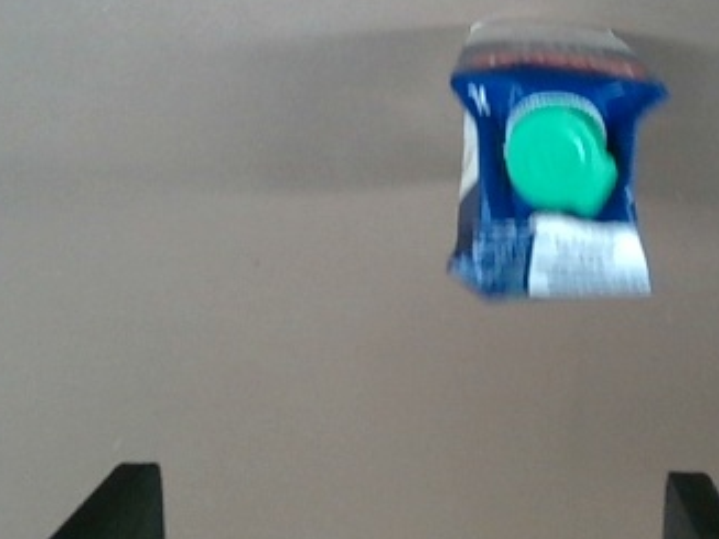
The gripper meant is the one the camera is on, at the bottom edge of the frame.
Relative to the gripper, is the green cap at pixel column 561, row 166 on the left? no
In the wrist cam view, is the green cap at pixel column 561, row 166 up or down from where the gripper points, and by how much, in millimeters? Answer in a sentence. The up/down offset of the green cap at pixel column 561, row 166 from the tool axis, in the gripper's frame, is 63 millimeters up.
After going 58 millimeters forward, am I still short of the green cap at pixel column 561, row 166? yes
